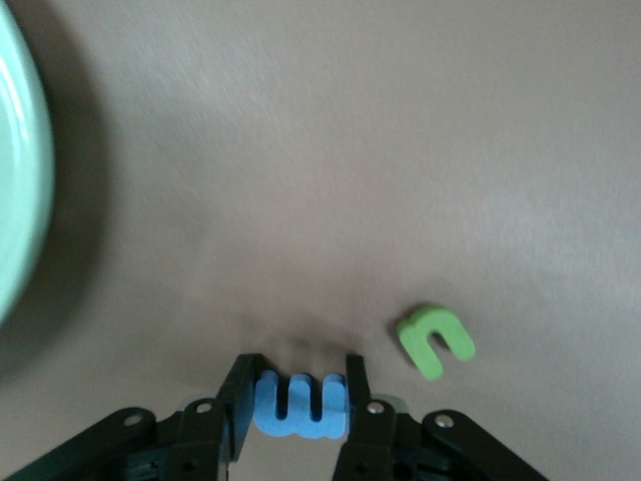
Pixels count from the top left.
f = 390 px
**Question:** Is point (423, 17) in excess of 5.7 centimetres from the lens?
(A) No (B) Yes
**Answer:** (B)

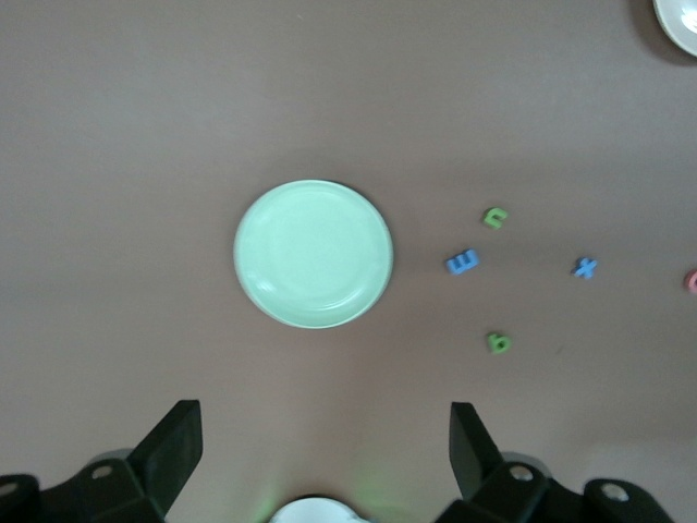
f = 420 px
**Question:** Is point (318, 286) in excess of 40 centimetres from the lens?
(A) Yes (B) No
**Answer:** (A)

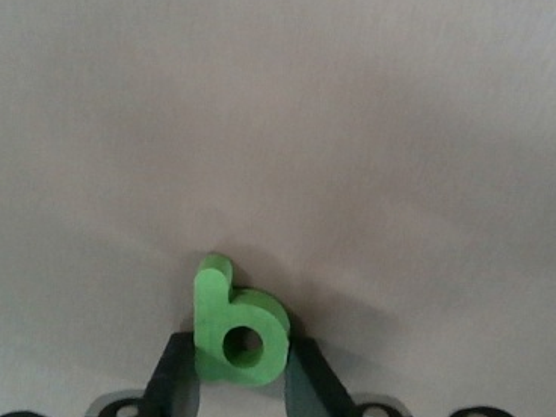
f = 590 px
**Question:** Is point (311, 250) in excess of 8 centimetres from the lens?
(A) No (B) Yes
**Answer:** (B)

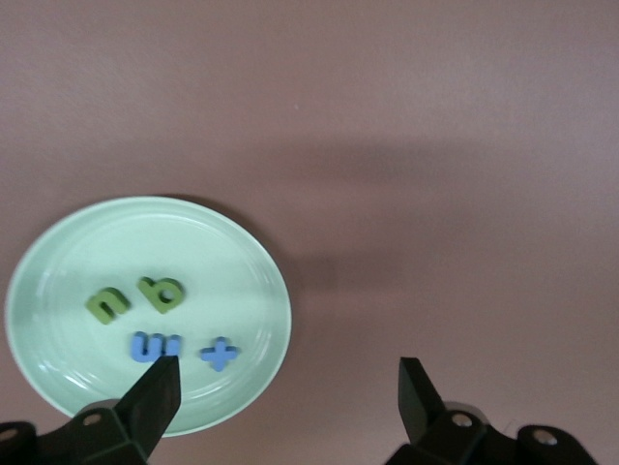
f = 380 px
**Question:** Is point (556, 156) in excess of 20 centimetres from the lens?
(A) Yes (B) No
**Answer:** (A)

